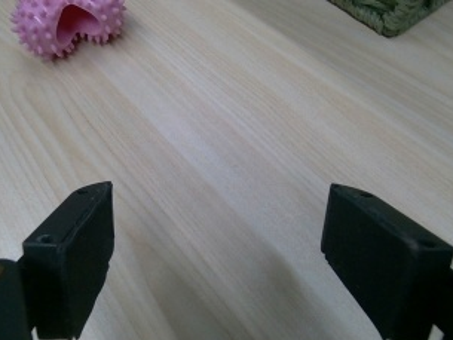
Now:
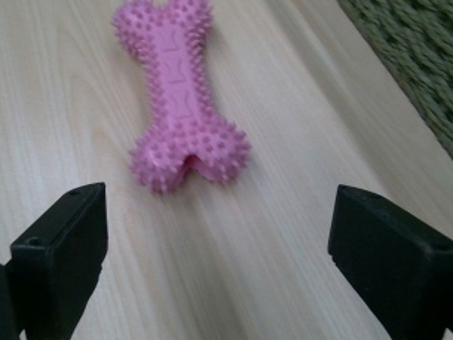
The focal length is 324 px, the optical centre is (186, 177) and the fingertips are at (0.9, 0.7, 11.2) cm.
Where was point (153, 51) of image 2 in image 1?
out of view
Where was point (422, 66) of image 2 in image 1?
out of view
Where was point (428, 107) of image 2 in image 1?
out of view
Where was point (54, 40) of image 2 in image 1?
out of view
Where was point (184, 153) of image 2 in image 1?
[61, 1]
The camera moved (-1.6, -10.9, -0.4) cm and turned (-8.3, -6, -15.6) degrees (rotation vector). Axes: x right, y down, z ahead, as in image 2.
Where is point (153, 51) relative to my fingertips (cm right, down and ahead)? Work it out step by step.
Same point in image 1: out of view, so can't triangulate
Depth by eye ≈ 17.2 cm
Right of the camera = (x - centre x) × depth / focal length = (153 - 186) × 17.2 / 324 = -1.8 cm
Down from the camera = (y - centre y) × depth / focal length = (51 - 177) × 17.2 / 324 = -6.7 cm
Offset = (right, down, depth) - fingertips = (-1.8, -6.7, 17.2) - (0.9, 0.7, 11.2) = (-2.7, -7.4, 6.0) cm
Between the fingers? no
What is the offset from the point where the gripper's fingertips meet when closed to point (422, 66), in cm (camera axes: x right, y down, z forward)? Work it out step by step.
Same point in image 1: out of view, so can't triangulate
Depth by eye ≈ 17.1 cm
Right of the camera ≈ 12.6 cm
Down from the camera ≈ -6.0 cm
Offset = (right, down, depth) - fingertips = (12.6, -6.0, 17.1) - (0.9, 0.7, 11.2) = (11.7, -6.7, 5.9) cm
Between the fingers? no
